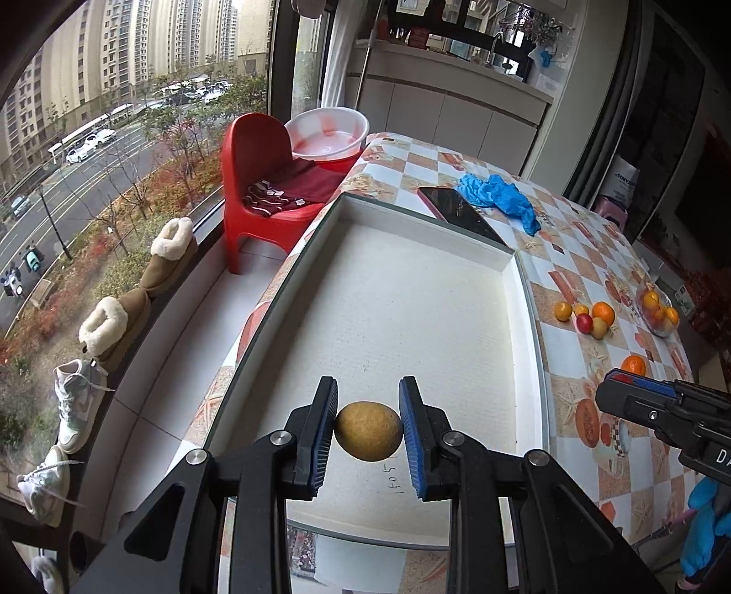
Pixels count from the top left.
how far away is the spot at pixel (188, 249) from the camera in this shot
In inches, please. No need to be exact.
28 inches.
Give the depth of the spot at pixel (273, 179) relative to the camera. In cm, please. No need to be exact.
84 centimetres.
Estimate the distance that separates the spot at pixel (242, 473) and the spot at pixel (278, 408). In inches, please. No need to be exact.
5 inches.
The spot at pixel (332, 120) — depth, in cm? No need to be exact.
110 centimetres.
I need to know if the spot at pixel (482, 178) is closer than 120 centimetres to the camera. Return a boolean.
True
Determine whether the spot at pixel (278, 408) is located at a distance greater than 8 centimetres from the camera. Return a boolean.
True
